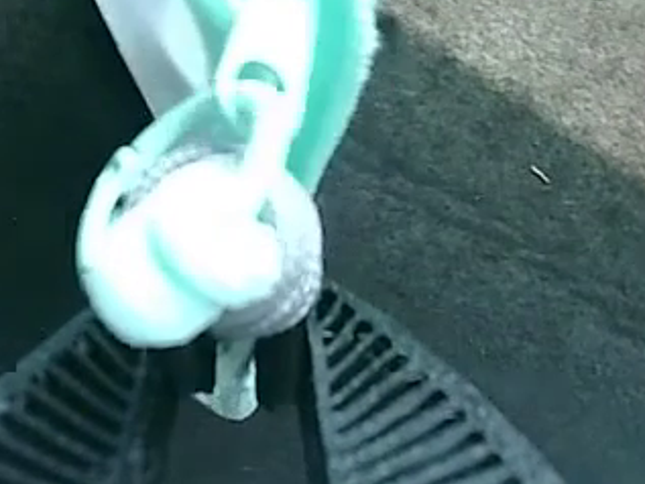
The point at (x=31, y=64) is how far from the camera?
27.6 cm
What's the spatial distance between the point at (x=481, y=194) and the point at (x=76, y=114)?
13.1 cm
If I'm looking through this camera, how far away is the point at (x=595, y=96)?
31.4 cm
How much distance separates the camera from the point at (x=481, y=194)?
30.3 cm
